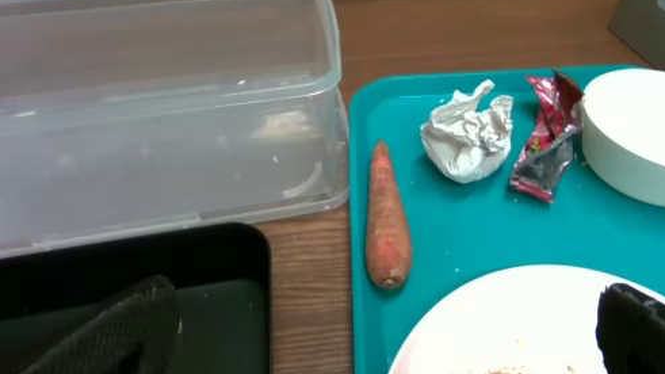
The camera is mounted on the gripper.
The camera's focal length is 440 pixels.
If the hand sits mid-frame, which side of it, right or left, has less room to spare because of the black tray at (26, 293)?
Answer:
left
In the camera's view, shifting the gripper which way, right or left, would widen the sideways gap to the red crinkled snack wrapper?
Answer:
left
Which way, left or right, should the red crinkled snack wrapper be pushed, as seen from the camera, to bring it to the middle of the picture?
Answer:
left
